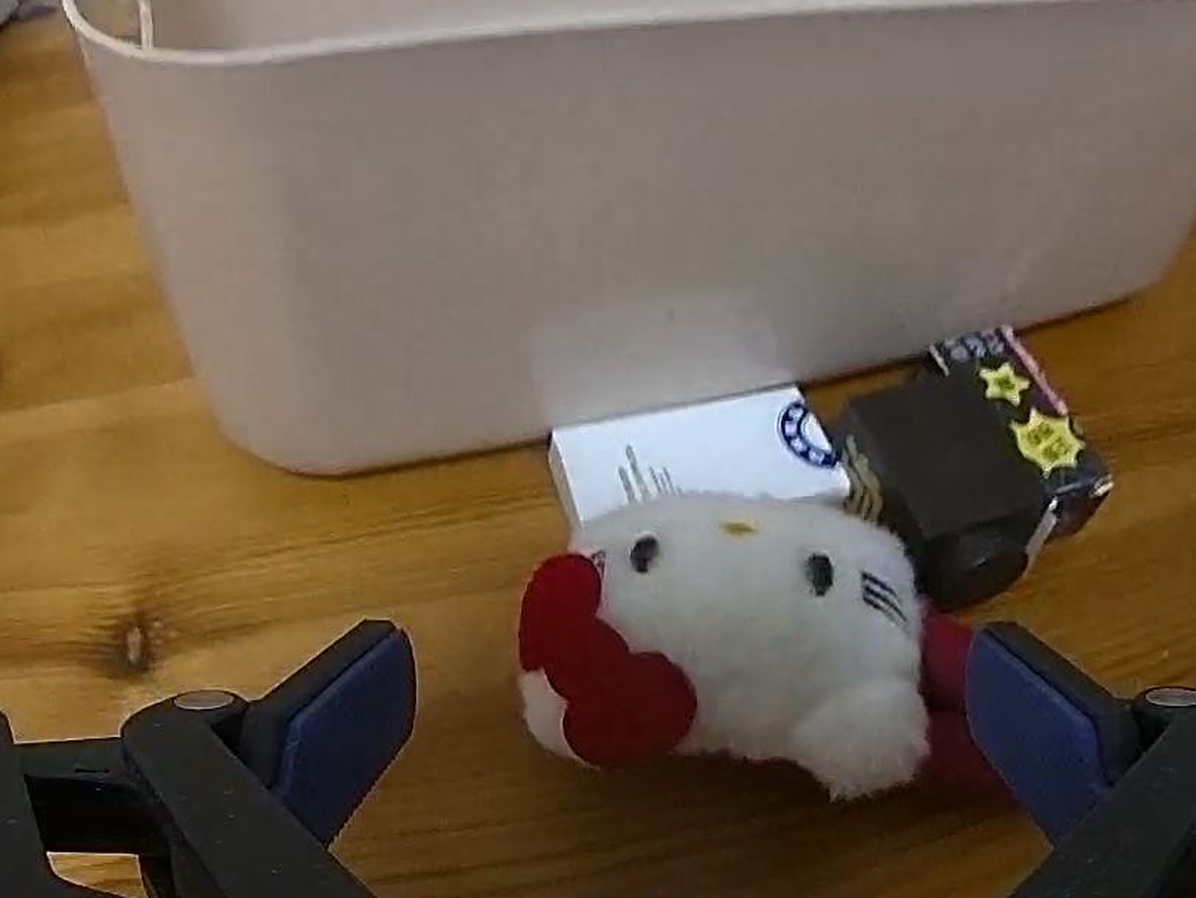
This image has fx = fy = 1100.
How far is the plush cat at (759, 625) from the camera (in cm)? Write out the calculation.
True size ~ 4.6 cm
Endpoints: (752, 762), (767, 496)
Size in pixels = sqrt((767 - 752)**2 + (762 - 496)**2) = 266 px
Depth = focal length * true size / size in pixels = 1100 * 4.6 / 266 = 19.0 cm
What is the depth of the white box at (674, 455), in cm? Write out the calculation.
True size ~ 6.2 cm
Endpoints: (551, 468), (828, 441)
Size in pixels = sqrt((828 - 551)**2 + (468 - 441)**2) = 278 px
Depth = focal length * true size / size in pixels = 1100 * 6.2 / 278 = 24.5 cm
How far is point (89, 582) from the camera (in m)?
0.217
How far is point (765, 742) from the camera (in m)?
0.178
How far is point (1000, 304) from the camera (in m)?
0.272
